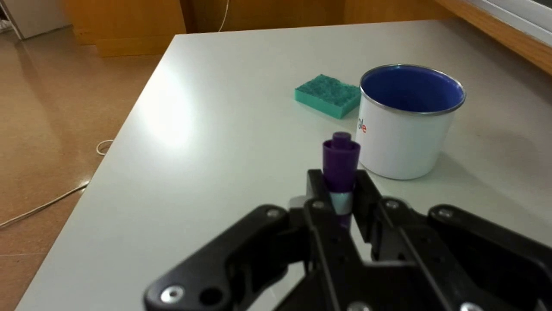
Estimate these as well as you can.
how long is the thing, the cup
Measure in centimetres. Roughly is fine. approx. 13 cm
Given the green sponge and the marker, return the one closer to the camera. the marker
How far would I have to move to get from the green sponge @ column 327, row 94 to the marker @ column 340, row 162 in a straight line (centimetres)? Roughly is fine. approx. 32 cm
